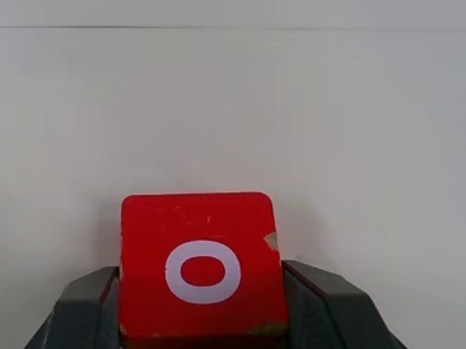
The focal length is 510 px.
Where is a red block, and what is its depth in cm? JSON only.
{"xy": [201, 273], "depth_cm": 9.4}
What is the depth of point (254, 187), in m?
0.117
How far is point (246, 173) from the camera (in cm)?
11.8
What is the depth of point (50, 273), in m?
0.109
